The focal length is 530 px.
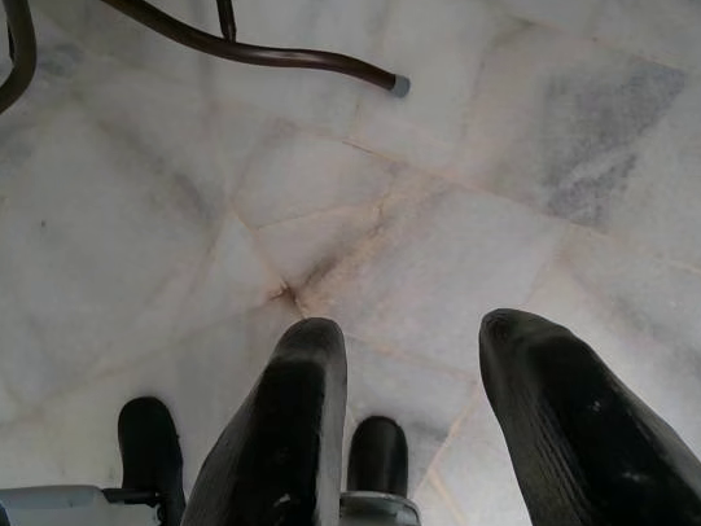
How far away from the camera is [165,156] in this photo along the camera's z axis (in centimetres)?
75.5

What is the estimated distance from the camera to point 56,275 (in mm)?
731

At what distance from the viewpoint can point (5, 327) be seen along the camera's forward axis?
2.370 feet

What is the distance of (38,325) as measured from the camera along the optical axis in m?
0.72

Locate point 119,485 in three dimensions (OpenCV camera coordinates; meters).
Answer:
(-0.294, 0.285, 0.665)

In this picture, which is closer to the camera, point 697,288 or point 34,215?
point 697,288

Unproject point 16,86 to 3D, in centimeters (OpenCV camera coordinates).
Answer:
(-40.3, -21.3, 64.4)

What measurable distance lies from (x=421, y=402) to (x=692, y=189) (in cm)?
44.5

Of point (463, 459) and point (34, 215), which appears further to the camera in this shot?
point (34, 215)

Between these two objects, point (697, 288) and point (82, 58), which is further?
point (82, 58)

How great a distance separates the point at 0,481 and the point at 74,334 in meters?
0.21

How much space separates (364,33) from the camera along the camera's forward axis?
756mm

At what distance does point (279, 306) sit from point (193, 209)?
0.607 ft

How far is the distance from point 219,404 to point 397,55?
0.54 meters

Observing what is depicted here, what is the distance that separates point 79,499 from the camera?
1.429 ft

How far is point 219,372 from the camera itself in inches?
26.80

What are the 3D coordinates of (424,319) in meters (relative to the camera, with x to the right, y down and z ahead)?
(0.095, 0.073, 0.665)

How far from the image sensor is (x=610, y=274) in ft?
2.15

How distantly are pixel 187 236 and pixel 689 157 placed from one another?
0.68 m

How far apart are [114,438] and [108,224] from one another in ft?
0.95

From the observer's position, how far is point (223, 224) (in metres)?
0.72
